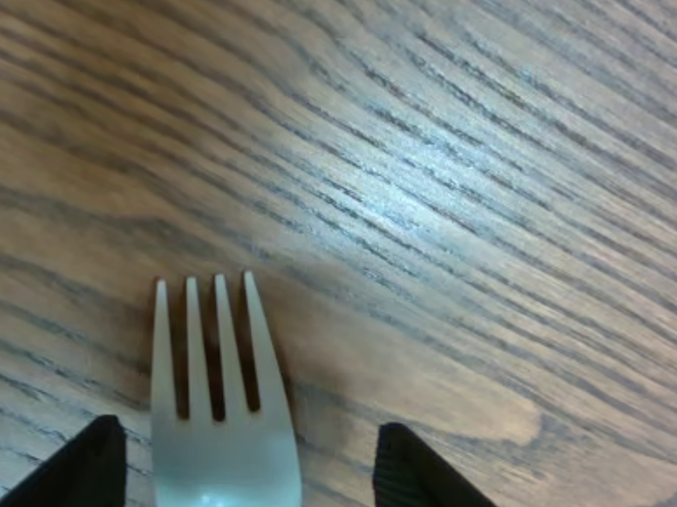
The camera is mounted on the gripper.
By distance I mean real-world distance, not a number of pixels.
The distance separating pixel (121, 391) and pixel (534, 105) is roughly 9.2 centimeters.
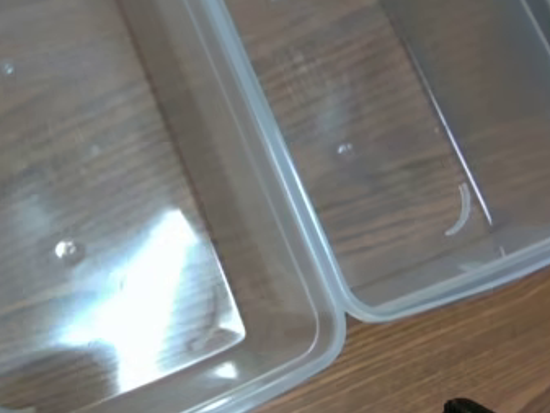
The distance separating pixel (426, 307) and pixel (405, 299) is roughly 1.0 centimeters.
